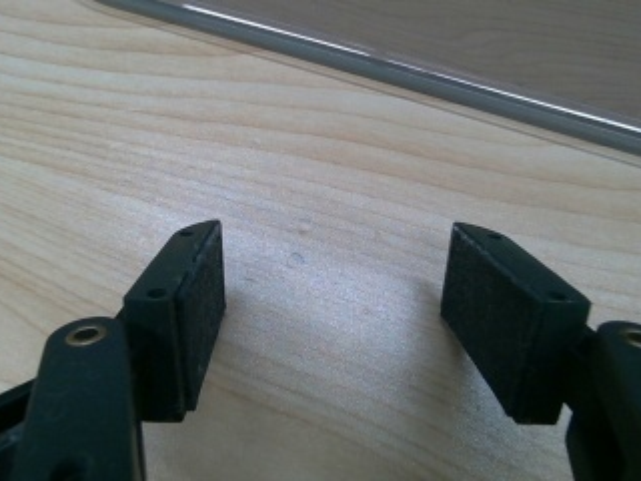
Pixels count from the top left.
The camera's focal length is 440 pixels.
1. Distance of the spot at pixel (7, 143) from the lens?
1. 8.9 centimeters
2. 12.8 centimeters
2
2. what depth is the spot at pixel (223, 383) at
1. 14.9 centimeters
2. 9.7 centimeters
2
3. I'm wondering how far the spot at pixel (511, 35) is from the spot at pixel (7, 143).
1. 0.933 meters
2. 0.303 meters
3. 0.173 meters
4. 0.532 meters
3
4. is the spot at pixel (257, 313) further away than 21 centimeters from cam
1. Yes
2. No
2
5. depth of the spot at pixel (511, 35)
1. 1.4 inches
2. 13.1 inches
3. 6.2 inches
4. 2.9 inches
3
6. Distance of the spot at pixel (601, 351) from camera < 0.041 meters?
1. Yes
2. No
2
